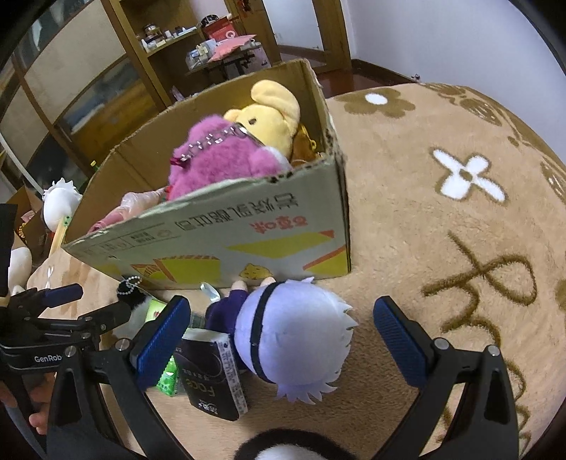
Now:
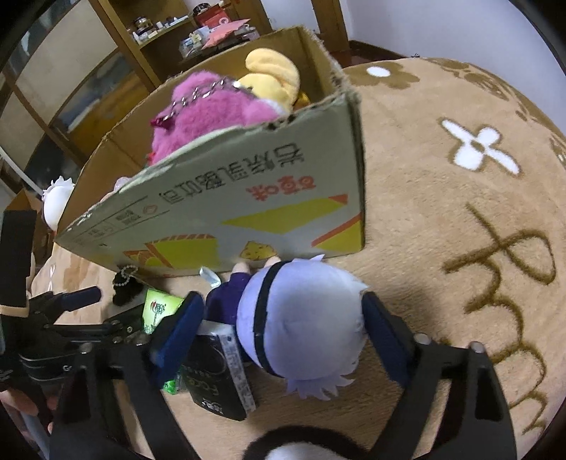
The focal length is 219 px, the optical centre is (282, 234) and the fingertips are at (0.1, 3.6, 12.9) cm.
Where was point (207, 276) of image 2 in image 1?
[207, 290]
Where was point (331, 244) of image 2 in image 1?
[320, 268]
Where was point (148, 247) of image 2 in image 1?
[155, 263]
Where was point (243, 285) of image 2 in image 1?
[241, 300]
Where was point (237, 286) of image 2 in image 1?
[236, 301]
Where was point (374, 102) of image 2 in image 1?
[370, 132]
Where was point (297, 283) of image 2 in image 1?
[290, 301]
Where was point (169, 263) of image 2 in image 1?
[172, 277]
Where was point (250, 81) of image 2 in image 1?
[255, 113]
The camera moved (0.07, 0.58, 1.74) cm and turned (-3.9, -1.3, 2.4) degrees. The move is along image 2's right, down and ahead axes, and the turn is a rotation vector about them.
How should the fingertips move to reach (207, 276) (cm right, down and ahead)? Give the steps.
In image 1: (207, 290)
Lens distortion: small
Corrected for the turn = (207, 290) rotated by (3.9, 1.3, -2.4) degrees = (216, 277)
Parallax in x = 216 − 207 = 9 px, too small to triangulate
Estimated depth ≈ 15.6 cm
Right of the camera ≈ -5.7 cm
Down from the camera ≈ 3.1 cm
From the fingertips = (right, down, depth) − fingertips = (-5.7, 3.1, 15.6) − (0.1, 3.6, 12.9) = (-5.8, -0.5, 2.7) cm
Would the fingertips close on that exact spot? no
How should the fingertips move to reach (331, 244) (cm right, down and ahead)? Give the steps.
In image 1: (320, 268)
Lens distortion: small
Corrected for the turn = (320, 268) rotated by (3.9, 1.3, -2.4) degrees = (326, 251)
Parallax in y = 251 − 244 = 7 px, too small to triangulate
Estimated depth ≈ 12.4 cm
Right of the camera = (x − centre x) × depth / focal length = (331 − 282) × 12.4 / 219 = 2.8 cm
Down from the camera = (y − centre y) × depth / focal length = (244 − 234) × 12.4 / 219 = 0.6 cm
From the fingertips = (right, down, depth) − fingertips = (2.8, 0.6, 12.4) − (0.1, 3.6, 12.9) = (2.7, -3.0, -0.5) cm
Would the fingertips close on that exact spot? no
